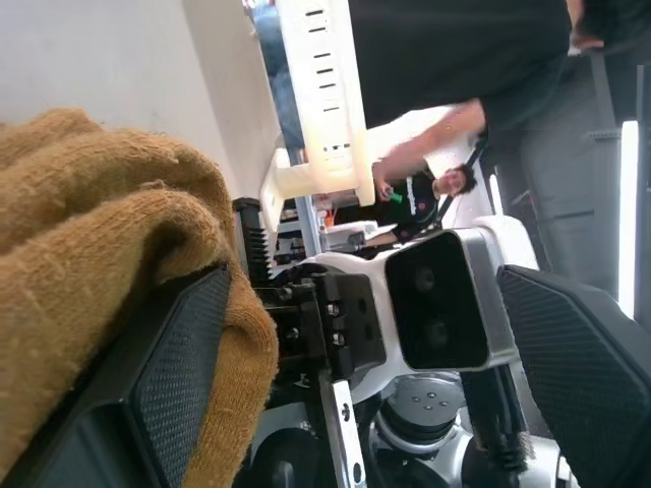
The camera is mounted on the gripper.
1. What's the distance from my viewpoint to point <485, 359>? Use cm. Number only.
10.9
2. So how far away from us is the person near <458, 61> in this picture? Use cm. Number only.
89.1
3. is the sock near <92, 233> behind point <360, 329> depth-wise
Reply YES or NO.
NO
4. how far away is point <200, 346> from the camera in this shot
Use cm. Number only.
8.2
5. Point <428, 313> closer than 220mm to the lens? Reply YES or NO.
YES
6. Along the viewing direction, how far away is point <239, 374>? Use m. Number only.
0.099
